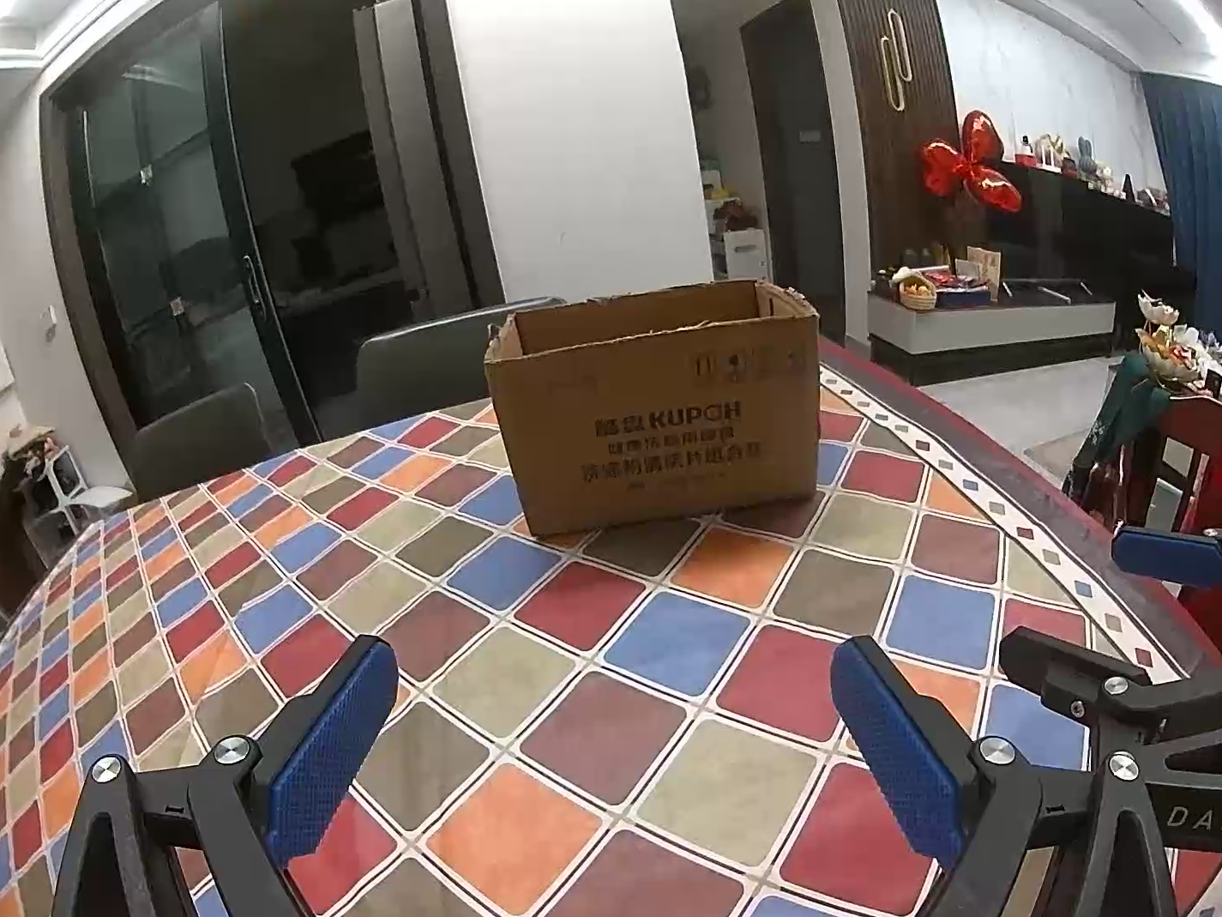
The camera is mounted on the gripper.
Do you know how wide the open brown cardboard box @ (653, 413) is? In inches, please. 8.9
Quick one: the coloured checked cloth @ (534, 679) or the open brown cardboard box @ (653, 413), which is farther out from the camera? open brown cardboard box
